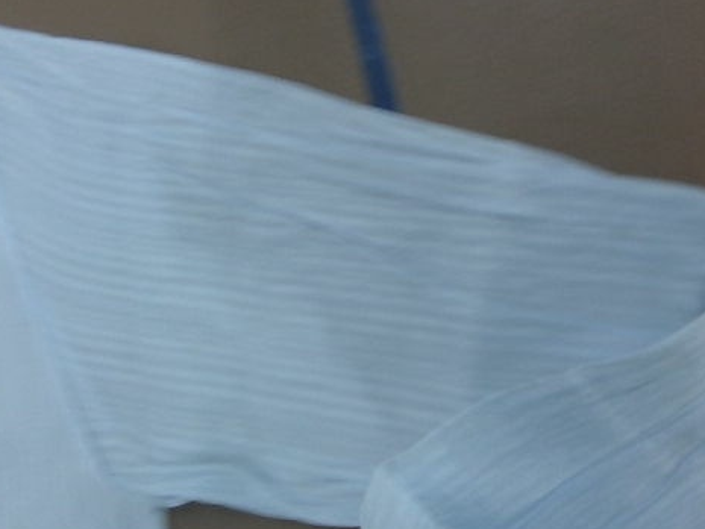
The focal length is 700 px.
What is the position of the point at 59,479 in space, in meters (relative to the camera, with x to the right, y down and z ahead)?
(-0.125, 0.092, 0.295)

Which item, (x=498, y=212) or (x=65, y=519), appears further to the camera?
(x=65, y=519)

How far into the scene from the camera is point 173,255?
277mm

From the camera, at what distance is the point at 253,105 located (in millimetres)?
266

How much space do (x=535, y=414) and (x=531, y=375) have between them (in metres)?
0.019

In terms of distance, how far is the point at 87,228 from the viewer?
0.287m

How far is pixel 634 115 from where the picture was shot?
0.235 meters

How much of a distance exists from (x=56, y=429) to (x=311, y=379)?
118mm

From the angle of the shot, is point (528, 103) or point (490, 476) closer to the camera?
point (490, 476)

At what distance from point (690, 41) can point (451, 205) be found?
92 millimetres

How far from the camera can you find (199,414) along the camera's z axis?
0.907ft

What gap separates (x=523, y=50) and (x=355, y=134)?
0.064 meters

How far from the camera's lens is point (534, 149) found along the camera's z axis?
24.3cm

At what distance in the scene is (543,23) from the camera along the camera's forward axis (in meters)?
0.241

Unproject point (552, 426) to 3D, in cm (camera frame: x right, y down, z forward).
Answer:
(6.4, 5.2, 22.6)

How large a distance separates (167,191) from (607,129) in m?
0.164

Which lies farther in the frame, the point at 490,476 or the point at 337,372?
the point at 337,372

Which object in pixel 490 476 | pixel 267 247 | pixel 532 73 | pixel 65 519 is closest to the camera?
pixel 490 476

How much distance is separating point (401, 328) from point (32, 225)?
16.5 cm

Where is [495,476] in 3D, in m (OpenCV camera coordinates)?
(0.044, 0.066, 0.221)

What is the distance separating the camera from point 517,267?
0.245 m

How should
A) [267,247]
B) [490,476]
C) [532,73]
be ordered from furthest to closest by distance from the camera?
[267,247]
[532,73]
[490,476]

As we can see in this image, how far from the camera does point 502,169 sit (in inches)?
9.58
